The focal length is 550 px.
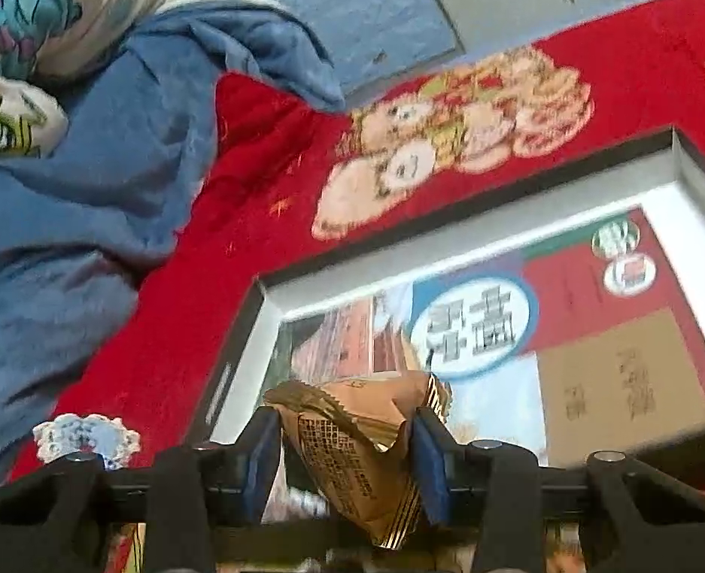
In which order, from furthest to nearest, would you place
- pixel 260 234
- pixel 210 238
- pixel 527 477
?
pixel 210 238 > pixel 260 234 > pixel 527 477

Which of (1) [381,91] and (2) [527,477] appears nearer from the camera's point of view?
(2) [527,477]

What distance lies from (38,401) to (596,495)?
0.540 metres

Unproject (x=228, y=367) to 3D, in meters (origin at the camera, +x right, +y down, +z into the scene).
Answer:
(-0.081, 0.053, 0.360)

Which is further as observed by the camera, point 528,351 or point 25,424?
point 25,424

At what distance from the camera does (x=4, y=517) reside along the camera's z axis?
0.067m

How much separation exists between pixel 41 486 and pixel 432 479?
0.069 metres

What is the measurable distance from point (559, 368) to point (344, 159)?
1.375 ft

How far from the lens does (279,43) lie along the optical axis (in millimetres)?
759

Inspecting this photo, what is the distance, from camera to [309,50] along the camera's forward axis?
0.790 m

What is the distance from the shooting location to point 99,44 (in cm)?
70.7

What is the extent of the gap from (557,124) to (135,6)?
626mm

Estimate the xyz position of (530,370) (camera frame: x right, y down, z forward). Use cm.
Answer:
(8.7, 4.1, 26.5)

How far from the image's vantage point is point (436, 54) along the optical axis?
94.5 cm

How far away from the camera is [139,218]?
691 millimetres

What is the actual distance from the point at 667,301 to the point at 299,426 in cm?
20.6

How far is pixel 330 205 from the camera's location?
55.2cm

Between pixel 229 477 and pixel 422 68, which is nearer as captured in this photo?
pixel 229 477

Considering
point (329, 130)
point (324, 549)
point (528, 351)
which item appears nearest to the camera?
point (324, 549)

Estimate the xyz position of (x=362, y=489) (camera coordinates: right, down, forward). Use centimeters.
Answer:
(0.3, 5.0, 13.3)

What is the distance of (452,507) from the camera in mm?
92

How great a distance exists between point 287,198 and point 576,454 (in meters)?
0.464

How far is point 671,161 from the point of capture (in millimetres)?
306
